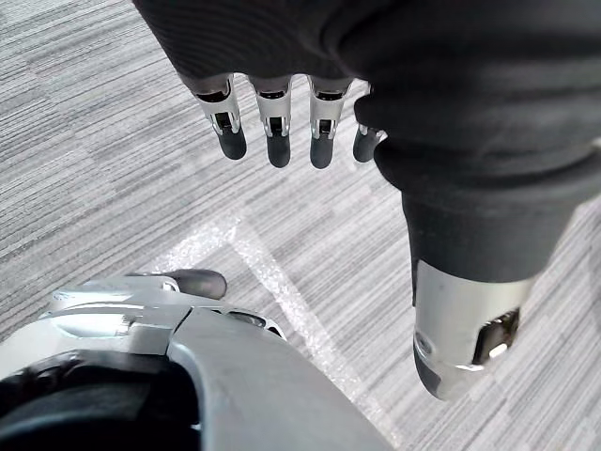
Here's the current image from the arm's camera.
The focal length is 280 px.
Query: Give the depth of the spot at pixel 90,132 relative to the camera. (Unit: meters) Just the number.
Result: 0.518
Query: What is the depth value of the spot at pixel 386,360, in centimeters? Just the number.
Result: 61.4
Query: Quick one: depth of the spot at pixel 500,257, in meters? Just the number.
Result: 0.061
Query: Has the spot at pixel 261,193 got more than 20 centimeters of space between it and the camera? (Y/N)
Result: Y
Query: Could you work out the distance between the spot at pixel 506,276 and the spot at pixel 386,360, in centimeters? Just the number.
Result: 62.4
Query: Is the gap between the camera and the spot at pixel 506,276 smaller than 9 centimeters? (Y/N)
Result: Y
